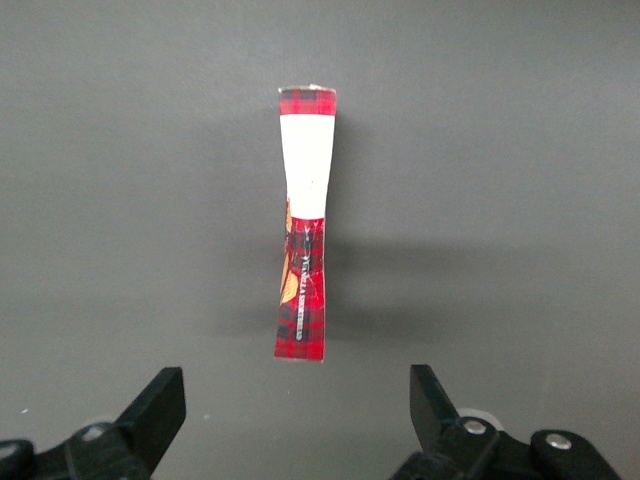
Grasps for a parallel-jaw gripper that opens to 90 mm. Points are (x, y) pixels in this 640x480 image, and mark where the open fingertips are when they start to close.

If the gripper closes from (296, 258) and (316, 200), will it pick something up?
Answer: No

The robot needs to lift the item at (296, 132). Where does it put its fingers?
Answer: [[275, 228], [337, 231]]

